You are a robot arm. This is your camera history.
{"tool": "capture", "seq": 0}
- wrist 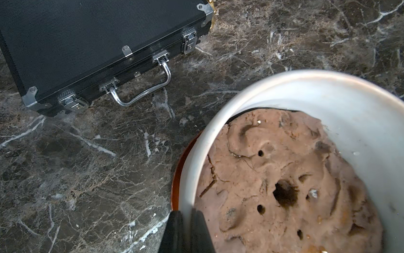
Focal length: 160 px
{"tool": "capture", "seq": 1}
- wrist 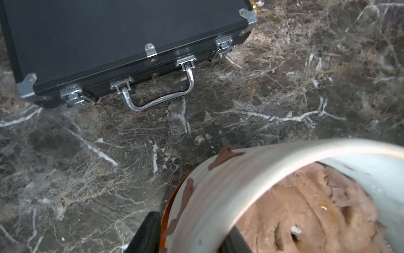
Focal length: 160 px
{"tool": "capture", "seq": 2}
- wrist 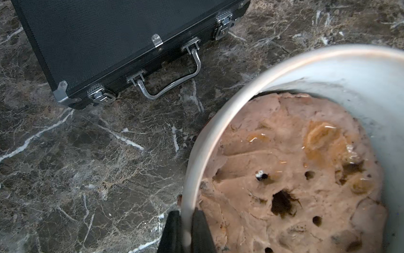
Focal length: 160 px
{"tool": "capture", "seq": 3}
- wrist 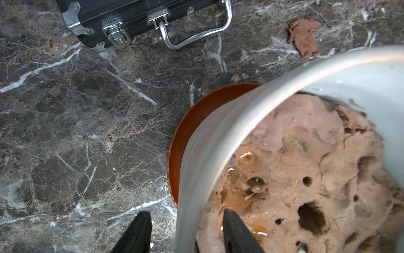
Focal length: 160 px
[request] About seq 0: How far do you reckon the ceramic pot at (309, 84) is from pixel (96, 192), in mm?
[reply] 292 millimeters
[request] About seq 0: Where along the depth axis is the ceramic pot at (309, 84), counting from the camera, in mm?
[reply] 129 millimeters
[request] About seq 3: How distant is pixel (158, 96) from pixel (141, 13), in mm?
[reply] 97 millimeters
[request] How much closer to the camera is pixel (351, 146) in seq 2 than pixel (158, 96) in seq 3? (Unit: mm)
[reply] 93 millimeters
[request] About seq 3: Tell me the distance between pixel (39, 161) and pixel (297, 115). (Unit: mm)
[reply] 317 millimeters
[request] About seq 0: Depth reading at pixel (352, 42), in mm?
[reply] 359 millimeters
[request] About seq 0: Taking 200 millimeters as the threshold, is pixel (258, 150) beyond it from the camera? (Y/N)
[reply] N
